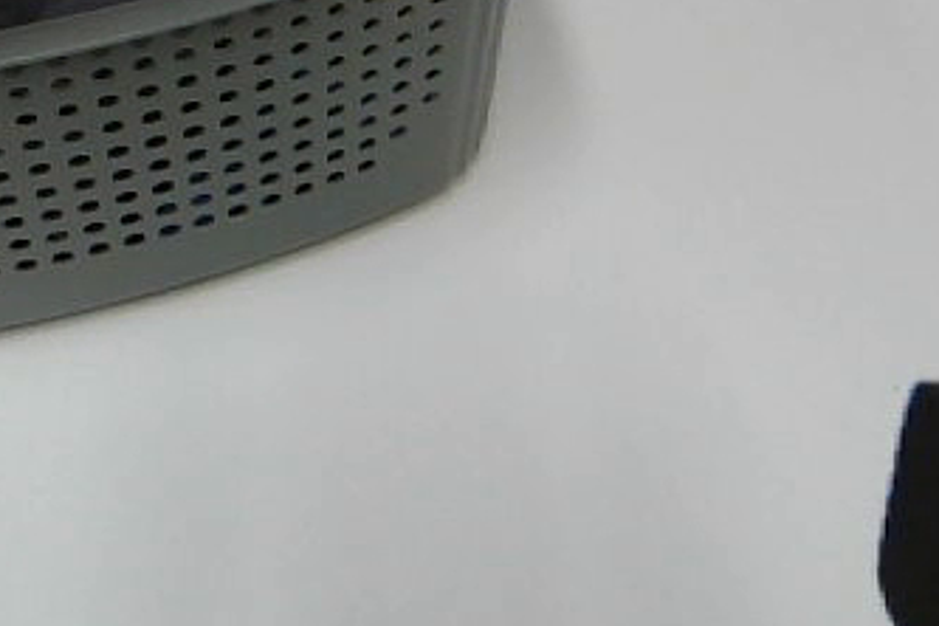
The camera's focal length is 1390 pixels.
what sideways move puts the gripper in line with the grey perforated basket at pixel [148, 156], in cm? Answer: 5 centimeters to the left
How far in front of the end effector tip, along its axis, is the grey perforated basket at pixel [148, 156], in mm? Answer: approx. 240 millimeters
